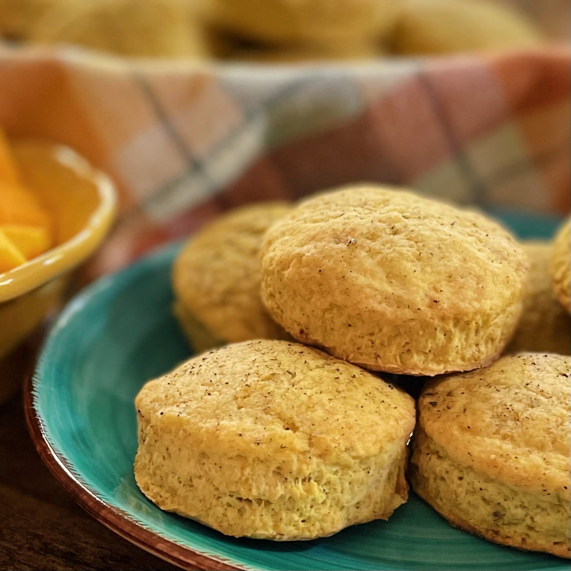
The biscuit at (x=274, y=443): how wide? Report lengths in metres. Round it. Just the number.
0.06
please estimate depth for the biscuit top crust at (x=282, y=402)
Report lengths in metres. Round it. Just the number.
0.23
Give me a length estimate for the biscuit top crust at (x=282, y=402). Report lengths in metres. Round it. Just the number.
0.06
